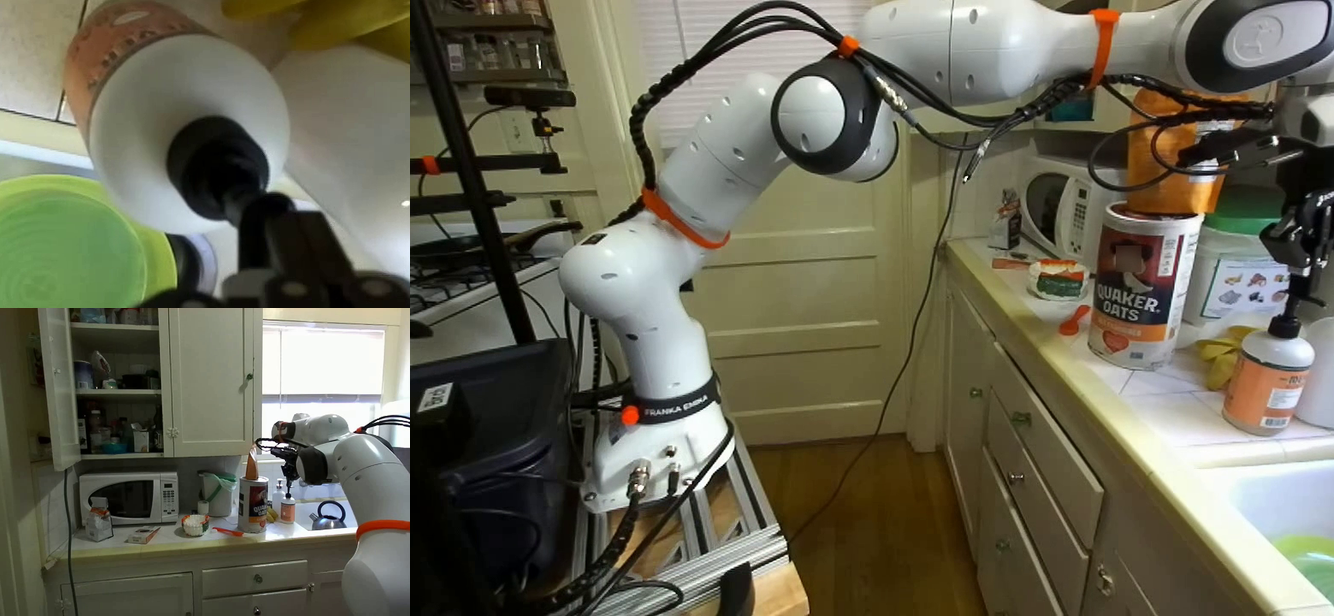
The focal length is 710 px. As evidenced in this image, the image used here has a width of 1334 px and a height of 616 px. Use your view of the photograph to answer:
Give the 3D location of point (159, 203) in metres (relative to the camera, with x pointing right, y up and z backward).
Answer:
(-0.015, -0.016, -0.229)

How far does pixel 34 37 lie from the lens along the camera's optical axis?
1.048 ft

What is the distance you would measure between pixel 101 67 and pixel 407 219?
116 millimetres

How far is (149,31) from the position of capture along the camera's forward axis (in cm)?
24.4

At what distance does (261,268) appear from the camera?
0.149 meters

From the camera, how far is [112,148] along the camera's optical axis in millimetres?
227

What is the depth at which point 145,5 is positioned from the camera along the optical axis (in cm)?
29.6

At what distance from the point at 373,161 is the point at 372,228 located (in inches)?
0.94

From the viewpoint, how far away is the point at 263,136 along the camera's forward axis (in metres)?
0.230

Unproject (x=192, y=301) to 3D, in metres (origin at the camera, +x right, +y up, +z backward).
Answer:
(-0.002, -0.025, -0.121)

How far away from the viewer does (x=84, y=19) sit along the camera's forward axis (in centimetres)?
32.3

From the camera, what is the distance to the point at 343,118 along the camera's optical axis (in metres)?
0.282

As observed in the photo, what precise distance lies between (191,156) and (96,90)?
0.155 feet

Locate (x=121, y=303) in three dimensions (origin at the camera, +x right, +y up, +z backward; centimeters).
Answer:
(-6.1, -10.9, -51.2)

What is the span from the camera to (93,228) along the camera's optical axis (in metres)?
0.489
